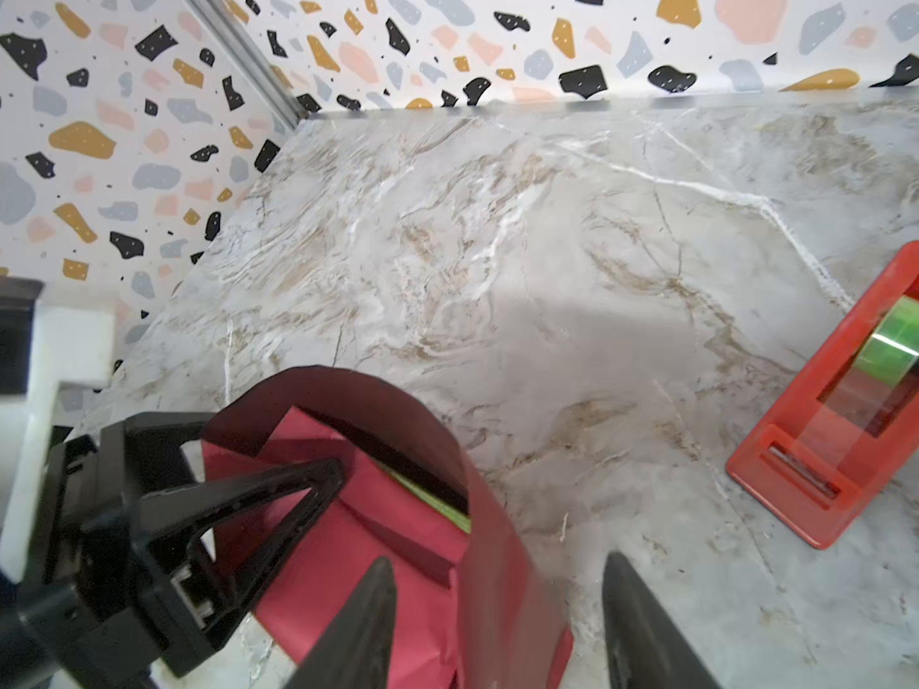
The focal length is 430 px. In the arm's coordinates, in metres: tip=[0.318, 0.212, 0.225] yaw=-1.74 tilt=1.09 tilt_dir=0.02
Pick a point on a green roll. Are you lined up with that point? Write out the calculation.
Green roll: at (912, 324)
Spot straight below the gripper: (615, 614)
Gap right in the picture ≈ 0.169 m
Gap up in the picture ≈ 0.104 m
Picture right, in the arm's axes = (cos(yaw), sin(yaw)) = (cos(-1.74), sin(-1.74)) = (-0.168, -0.986)
Picture up, in the arm's axes = (-sin(yaw), cos(yaw)) = (0.986, -0.168)
Move = gap right × picture right + gap up × picture up = 0.169 × (-0.168, -0.986) + 0.104 × (0.986, -0.168) = (0.074, -0.184) m
Target = tip + move = (0.318, 0.212) + (0.074, -0.184) = (0.392, 0.028) m
Length of the move = √(0.074² + (-0.184)²) = 0.198 m
Lined up (within 0.02 m)? 0.198 ≥ 0.02, so no
